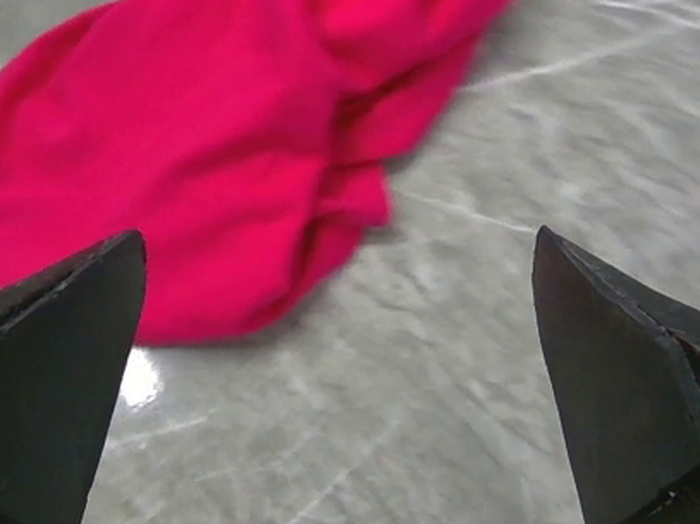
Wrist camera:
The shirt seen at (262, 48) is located 0.18 meters from the end effector's fingertips.
